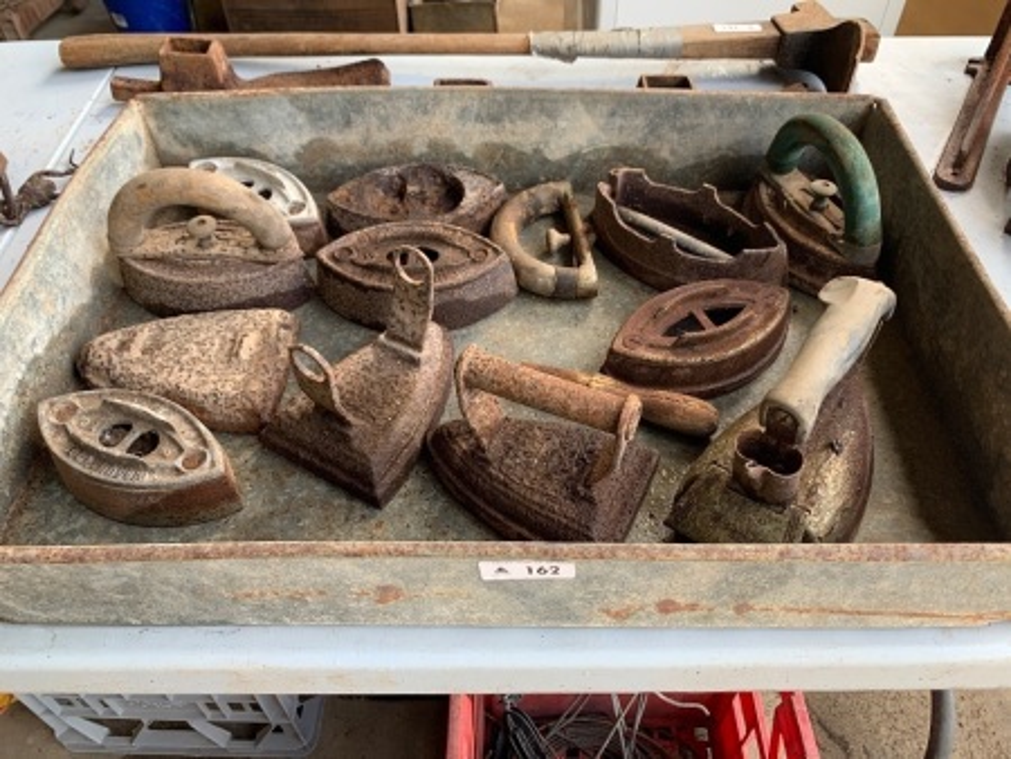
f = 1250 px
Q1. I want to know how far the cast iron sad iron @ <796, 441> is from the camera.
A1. 76.8 cm

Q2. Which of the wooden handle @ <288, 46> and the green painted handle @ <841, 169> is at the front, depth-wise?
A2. the green painted handle

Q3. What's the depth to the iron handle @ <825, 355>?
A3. 78.2 cm

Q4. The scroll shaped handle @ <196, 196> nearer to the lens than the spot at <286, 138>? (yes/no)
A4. yes

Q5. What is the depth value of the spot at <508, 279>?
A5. 96.8 cm

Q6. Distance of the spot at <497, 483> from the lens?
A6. 82.6 cm

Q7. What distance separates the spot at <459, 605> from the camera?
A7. 77.1 cm

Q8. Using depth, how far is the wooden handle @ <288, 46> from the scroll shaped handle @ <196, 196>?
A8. 36.4 cm

